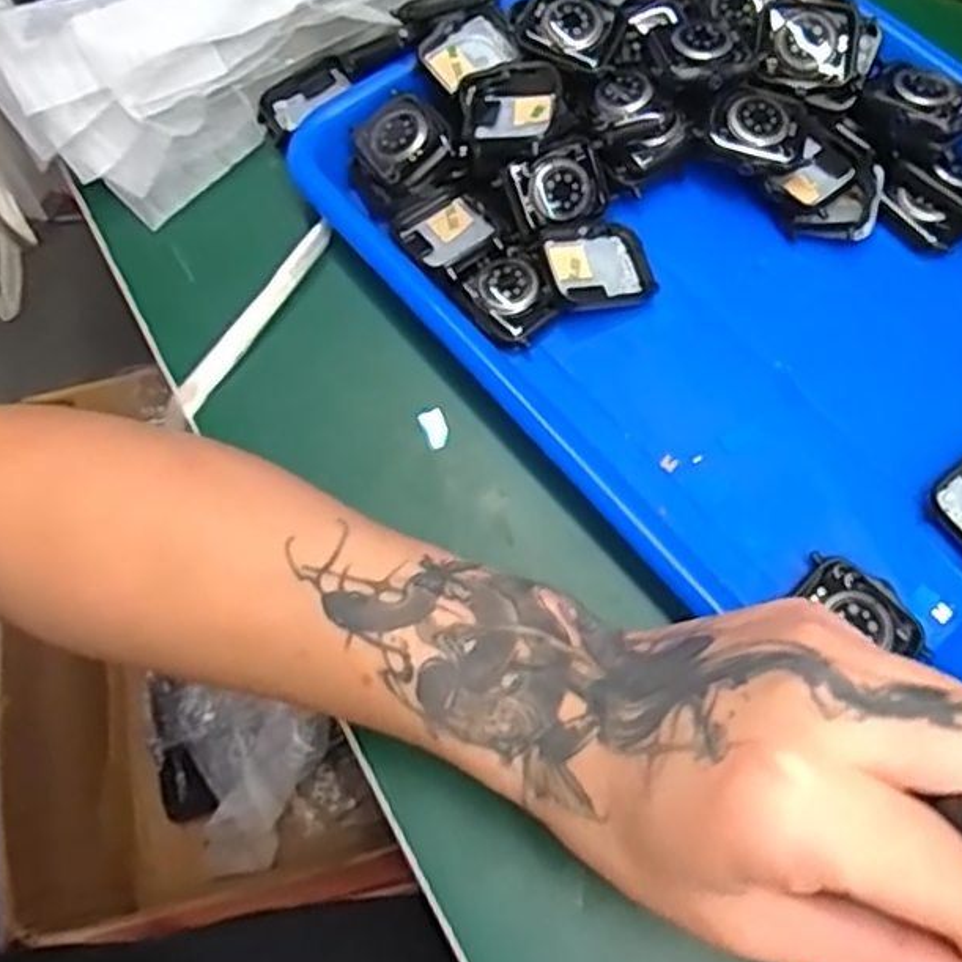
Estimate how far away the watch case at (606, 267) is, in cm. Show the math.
Edges: (544, 267), (649, 267)
Physical size ≈ 4.2 cm
Size in the image = 649 - 544 = 105 px
Focal length ≈ 930 px
Distance from the camera = focal length × physical size / size in the image = 930 × 4.2 / 105 = 37.2 cm
